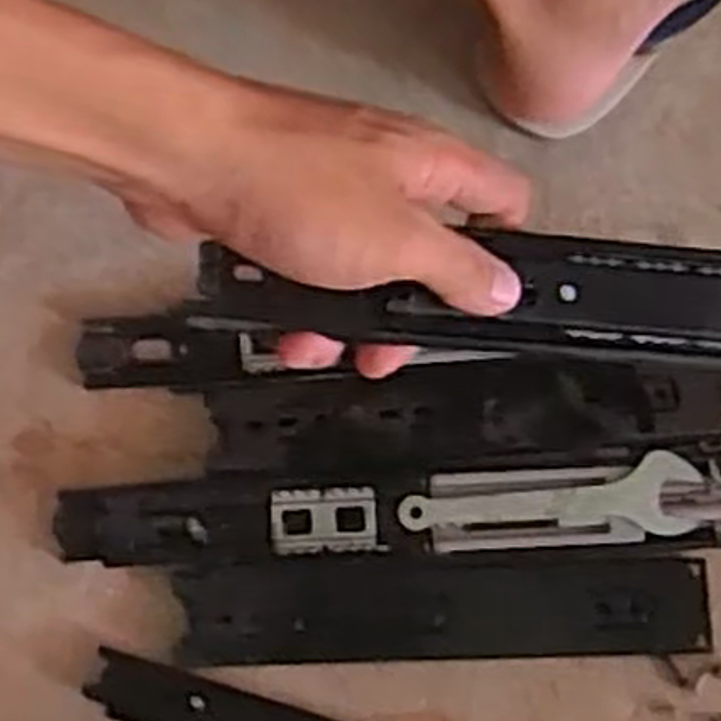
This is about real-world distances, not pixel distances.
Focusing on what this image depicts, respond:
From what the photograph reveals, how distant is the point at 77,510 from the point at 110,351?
0.260ft

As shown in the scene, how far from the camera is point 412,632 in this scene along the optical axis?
58.9cm

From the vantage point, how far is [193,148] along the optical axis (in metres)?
0.360

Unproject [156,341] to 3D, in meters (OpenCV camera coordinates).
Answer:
(-0.101, -0.010, 0.618)

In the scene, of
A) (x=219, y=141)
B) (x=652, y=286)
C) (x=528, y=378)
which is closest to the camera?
(x=219, y=141)

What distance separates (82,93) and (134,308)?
0.280 meters

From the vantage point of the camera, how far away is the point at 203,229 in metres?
0.386

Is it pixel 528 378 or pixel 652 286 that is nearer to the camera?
pixel 652 286

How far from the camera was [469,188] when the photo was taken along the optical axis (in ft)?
1.436

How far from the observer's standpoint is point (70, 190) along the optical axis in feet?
2.057

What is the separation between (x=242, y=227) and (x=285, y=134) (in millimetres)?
31

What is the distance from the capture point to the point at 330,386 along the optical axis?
1.978ft

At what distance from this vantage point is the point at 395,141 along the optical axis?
397mm

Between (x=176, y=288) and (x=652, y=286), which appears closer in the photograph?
(x=652, y=286)

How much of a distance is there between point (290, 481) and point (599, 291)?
200mm

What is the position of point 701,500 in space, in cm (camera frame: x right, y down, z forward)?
(15.9, 6.5, 59.1)

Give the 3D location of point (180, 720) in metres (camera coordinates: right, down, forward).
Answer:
(-0.084, 0.167, 0.581)

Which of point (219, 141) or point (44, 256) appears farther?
point (44, 256)

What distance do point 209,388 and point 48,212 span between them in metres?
0.121

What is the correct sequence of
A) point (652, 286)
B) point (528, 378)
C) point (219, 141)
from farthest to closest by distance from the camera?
point (528, 378), point (652, 286), point (219, 141)

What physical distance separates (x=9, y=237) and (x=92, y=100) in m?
0.296

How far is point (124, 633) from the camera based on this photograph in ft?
1.957

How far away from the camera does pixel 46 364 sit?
621 millimetres
